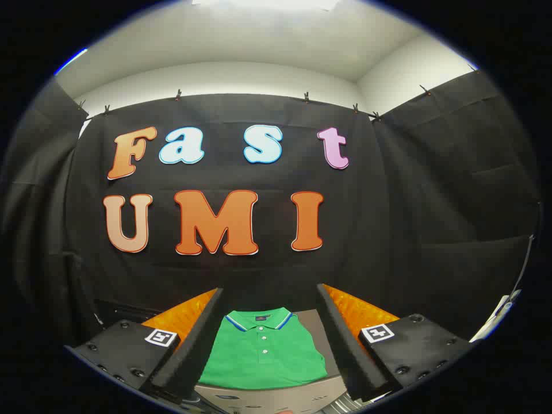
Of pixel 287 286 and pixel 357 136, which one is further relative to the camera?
pixel 357 136

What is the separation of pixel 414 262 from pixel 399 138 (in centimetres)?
99.5

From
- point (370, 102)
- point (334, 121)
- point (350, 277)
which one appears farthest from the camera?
point (370, 102)

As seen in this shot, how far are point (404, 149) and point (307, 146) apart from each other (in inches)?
28.51

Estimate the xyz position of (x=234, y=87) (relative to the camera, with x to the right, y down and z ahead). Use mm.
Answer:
(-317, -1094, 1185)

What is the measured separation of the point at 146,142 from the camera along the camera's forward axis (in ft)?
2.929

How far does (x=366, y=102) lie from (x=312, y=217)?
158.2cm

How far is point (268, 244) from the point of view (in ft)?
3.027

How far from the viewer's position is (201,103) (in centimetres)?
103.6

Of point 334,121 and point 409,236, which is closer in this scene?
point 409,236

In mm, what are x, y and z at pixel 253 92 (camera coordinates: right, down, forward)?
(-165, -1019, 1202)

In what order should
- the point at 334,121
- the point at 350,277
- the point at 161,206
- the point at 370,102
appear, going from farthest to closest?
the point at 370,102
the point at 334,121
the point at 350,277
the point at 161,206

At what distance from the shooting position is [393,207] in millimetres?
1112

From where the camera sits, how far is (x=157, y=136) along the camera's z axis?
0.918 meters

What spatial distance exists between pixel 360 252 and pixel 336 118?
1.076 m

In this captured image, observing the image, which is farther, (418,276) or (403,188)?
(403,188)

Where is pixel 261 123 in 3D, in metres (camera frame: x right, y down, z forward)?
(-0.086, -0.599, 1.067)

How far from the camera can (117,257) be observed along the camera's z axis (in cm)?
73.2

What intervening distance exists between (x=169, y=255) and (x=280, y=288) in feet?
1.979

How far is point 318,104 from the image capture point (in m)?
1.206

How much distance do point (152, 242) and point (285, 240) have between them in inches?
27.20

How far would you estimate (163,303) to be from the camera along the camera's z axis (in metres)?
0.748

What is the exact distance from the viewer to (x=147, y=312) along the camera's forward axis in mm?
714
